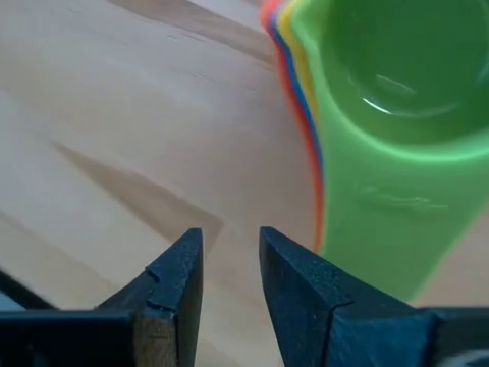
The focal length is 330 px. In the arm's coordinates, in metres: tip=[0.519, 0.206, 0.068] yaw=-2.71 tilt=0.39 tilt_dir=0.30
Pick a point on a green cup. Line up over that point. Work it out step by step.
Green cup: pixel (400, 112)
Going straight down, the gripper lands at: (274, 183)
Gap right in the picture ~ 0.052 m
Gap up in the picture ~ 0.038 m
Picture right, in the arm's axes = (cos(yaw), sin(yaw)) = (cos(-2.71), sin(-2.71)) = (-0.908, -0.418)
Picture up, in the arm's axes = (-sin(yaw), cos(yaw)) = (0.418, -0.908)
Move = gap right * picture right + gap up * picture up = 0.052 * (-0.908, -0.418) + 0.038 * (0.418, -0.908) = (-0.031, -0.056) m
Target = tip + move = (0.519, 0.206) + (-0.031, -0.056) = (0.488, 0.150) m
Distance to move = sqrt((-0.031)**2 + (-0.056)**2) = 0.064 m
Lined up before the move (within 0.02 m)? 0.064 >= 0.02, so no
